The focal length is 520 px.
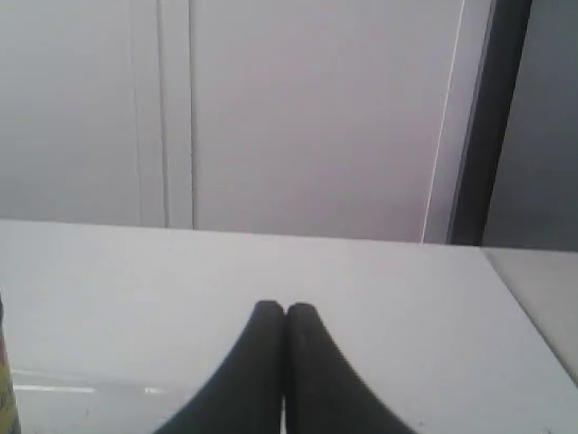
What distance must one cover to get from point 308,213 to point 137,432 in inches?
32.50

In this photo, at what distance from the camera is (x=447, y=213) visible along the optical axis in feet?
3.94

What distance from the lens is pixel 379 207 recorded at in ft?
3.95

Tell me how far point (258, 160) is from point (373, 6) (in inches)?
15.73

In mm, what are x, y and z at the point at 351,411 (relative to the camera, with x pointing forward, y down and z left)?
(76, 28, -9)

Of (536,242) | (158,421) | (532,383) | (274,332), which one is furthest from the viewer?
(536,242)

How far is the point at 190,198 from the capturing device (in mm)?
1210

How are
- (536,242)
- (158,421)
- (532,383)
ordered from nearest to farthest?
(158,421), (532,383), (536,242)

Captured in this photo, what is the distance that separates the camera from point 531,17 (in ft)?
3.21

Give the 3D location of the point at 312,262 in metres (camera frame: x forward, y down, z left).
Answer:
(0.706, 0.061, -0.031)

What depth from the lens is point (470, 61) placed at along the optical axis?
1071 mm

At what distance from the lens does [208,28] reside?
1068 mm

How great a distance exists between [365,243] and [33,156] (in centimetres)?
82.5

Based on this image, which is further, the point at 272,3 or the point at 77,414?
the point at 272,3

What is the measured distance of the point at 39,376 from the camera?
1.562 ft

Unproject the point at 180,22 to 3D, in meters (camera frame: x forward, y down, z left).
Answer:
(1.064, -0.398, 0.222)

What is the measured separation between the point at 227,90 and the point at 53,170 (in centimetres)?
44.5

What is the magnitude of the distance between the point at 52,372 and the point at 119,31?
0.80 meters

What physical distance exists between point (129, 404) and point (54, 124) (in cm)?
88.0

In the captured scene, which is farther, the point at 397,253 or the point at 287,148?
the point at 287,148

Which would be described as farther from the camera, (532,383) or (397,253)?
(397,253)

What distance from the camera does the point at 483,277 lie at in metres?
0.69

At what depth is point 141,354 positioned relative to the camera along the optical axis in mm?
514
